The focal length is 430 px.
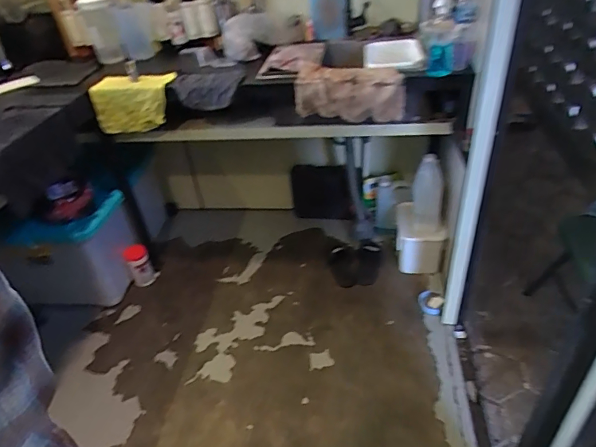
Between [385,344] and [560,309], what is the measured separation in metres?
0.725

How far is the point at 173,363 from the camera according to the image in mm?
1682

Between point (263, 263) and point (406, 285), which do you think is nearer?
point (406, 285)

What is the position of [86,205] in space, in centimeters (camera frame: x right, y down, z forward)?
(-85.0, -7.2, 171.4)

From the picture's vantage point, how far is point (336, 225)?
230.3 centimetres

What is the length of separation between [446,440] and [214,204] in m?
1.696

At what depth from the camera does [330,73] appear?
1412 millimetres

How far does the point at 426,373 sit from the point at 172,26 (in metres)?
1.701

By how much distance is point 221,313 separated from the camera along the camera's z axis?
74.56 inches

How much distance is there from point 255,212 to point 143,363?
1089 mm

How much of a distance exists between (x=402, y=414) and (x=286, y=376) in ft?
1.438

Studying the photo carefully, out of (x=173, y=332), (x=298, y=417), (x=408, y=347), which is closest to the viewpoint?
(x=298, y=417)

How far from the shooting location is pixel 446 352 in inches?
63.60

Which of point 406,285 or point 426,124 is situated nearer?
point 426,124

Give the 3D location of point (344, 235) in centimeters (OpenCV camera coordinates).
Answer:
(25.0, 6.3, 228.3)

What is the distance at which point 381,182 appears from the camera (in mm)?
2132

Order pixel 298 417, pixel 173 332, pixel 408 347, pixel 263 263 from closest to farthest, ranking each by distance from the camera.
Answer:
pixel 298 417 < pixel 408 347 < pixel 173 332 < pixel 263 263

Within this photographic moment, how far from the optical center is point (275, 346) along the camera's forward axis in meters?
1.697

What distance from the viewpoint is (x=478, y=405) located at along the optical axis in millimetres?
1474

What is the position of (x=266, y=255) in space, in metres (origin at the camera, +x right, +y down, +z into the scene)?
(-0.159, 0.161, 2.127)

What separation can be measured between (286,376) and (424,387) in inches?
19.84

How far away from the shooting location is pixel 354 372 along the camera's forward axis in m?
1.600

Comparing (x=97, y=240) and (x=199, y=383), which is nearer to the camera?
(x=199, y=383)
